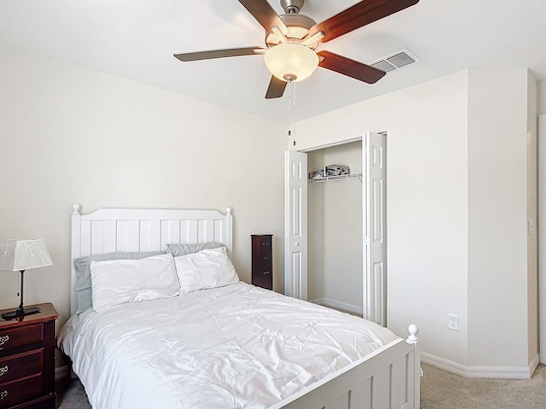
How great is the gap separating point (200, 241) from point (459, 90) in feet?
9.41

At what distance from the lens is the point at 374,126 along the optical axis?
11.3 feet

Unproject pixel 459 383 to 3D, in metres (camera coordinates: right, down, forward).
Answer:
(1.50, 1.44, 2.48)

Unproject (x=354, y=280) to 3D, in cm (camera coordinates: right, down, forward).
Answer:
(114, 106, 436)

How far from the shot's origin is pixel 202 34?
2229 mm

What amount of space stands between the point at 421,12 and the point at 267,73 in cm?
133

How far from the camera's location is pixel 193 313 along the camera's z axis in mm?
2222

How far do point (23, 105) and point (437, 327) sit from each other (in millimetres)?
3935

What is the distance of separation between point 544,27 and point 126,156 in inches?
133

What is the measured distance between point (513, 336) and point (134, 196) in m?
3.54

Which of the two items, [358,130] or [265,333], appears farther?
[358,130]

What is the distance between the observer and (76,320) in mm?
2370

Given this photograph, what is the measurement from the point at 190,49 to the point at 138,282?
1.84 meters

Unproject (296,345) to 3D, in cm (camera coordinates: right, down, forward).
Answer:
(13, 76, 168)

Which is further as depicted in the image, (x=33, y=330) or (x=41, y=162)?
(x=41, y=162)

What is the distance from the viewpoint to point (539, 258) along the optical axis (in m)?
2.80

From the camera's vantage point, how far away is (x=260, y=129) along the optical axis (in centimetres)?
410

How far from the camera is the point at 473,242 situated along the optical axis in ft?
8.73

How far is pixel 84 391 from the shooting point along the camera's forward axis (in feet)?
7.82

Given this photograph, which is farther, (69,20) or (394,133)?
(394,133)

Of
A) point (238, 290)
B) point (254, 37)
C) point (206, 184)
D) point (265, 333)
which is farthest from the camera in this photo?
point (206, 184)

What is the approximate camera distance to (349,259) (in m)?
4.44

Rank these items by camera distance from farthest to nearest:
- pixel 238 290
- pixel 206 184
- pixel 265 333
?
pixel 206 184 → pixel 238 290 → pixel 265 333
